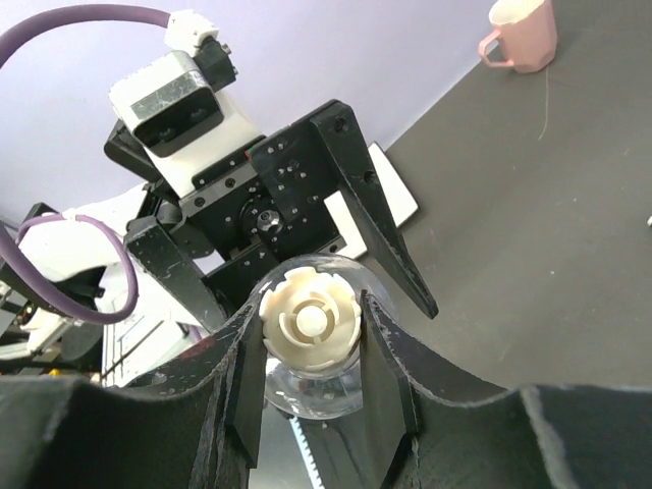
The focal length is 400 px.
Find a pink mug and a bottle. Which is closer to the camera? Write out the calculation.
Pink mug: pixel (524, 33), depth ≈ 59.1 cm
Bottle: pixel (311, 313), depth ≈ 12.7 cm
Depths: 12.7 < 59.1
Closer to the camera: bottle
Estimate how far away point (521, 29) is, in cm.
58.5
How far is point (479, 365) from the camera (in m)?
0.485
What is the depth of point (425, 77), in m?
0.787
